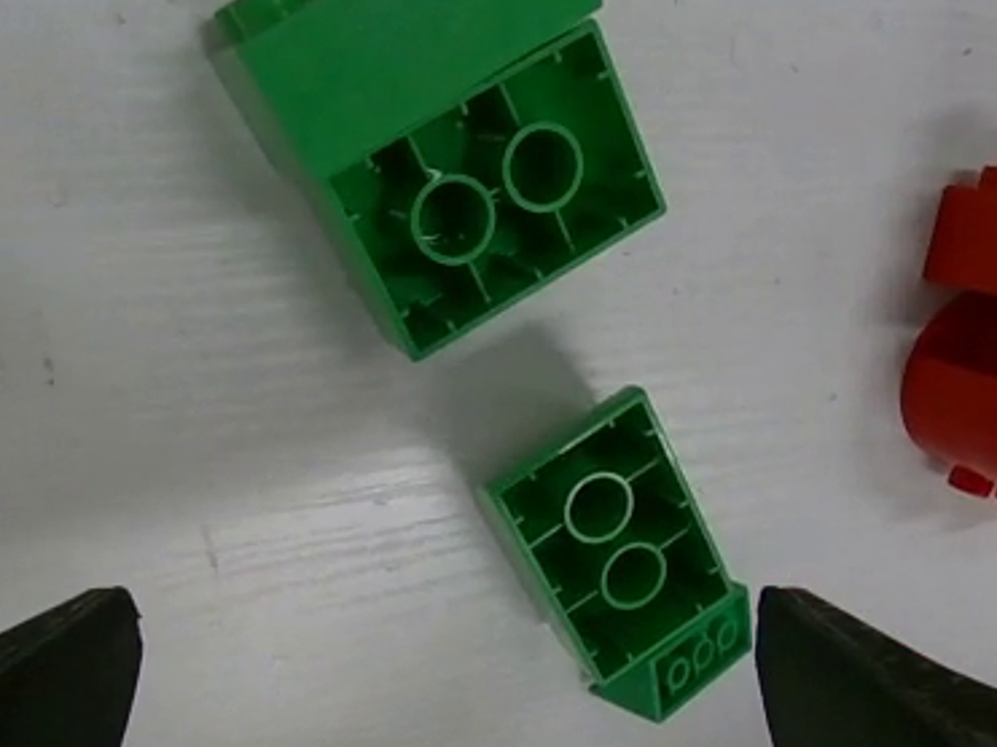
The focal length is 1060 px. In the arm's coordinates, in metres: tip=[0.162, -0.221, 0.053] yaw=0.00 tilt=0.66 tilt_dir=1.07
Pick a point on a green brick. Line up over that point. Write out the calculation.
Green brick: at (595, 514)
Where the gripper would land: (358, 512)
Gap right in the image ≈ 0.038 m
Gap up in the image ≈ 0.000 m
Image right, in the arm's axes = (cos(yaw), sin(yaw)) = (cos(0.00), sin(0.00)) = (1.000, 0.000)
Image up, in the arm's axes = (-sin(yaw), cos(yaw)) = (0.000, 1.000)
Move = gap right * image right + gap up * image up = 0.038 * (1.000, 0.000) + 0.000 * (0.000, 1.000) = (0.038, 0.000) m
Target = tip + move = (0.162, -0.221) + (0.038, 0.000) = (0.200, -0.221) m
Distance to move = sqrt(0.038^2 + 0.000^2) = 0.038 m
Lined up to begin with (within 0.02 m)? 0.038 >= 0.02, so no
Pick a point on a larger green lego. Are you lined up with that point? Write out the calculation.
Larger green lego: at (428, 79)
Where the gripper would land: (358, 512)
Gap right in the image ≈ 0.003 m
Gap up in the image ≈ 0.071 m
Image right, in the arm's axes = (cos(yaw), sin(yaw)) = (cos(0.00), sin(0.00)) = (1.000, 0.000)
Image up, in the arm's axes = (-sin(yaw), cos(yaw)) = (0.000, 1.000)
Move = gap right * image right + gap up * image up = 0.003 * (1.000, 0.000) + 0.071 * (0.000, 1.000) = (0.003, 0.071) m
Target = tip + move = (0.162, -0.221) + (0.003, 0.071) = (0.165, -0.150) m
Distance to move = sqrt(0.003^2 + 0.071^2) = 0.071 m
Lined up (within 0.02 m)? 0.071 >= 0.02, so no
